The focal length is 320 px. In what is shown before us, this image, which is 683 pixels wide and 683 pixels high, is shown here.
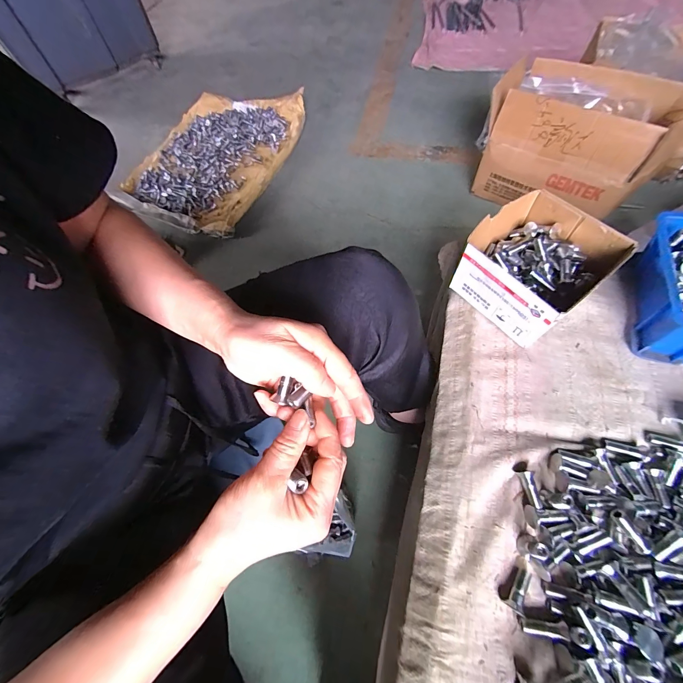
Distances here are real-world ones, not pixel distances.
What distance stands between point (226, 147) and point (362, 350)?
1.231 metres

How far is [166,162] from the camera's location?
118.4 cm

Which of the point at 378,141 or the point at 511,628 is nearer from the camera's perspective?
the point at 511,628

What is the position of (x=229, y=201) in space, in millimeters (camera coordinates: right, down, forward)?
(-368, -463, 1040)

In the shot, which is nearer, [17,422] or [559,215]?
[17,422]

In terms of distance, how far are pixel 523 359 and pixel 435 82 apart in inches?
60.11

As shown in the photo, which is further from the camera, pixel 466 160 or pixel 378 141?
pixel 378 141

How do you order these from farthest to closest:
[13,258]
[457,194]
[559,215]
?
[457,194] > [559,215] > [13,258]

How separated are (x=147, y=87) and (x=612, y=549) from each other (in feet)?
7.778

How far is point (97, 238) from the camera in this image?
26.7cm

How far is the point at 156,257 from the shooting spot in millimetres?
268

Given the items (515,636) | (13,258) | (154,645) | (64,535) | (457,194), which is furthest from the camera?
(457,194)

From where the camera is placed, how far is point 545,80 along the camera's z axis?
2.667 feet

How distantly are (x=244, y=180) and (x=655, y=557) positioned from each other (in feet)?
4.138

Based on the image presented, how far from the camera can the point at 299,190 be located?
1069mm

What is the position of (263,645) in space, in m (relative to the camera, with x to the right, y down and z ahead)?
(-0.123, 0.479, 0.498)

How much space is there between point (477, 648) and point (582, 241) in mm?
450

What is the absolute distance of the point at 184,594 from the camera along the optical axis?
188mm

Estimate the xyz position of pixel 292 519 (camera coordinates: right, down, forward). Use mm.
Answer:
(-30, 111, 197)

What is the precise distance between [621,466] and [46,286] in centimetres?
49.6

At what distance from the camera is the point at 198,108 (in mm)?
1335

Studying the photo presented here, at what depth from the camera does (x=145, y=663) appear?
7.15 inches

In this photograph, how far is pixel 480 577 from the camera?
285 mm
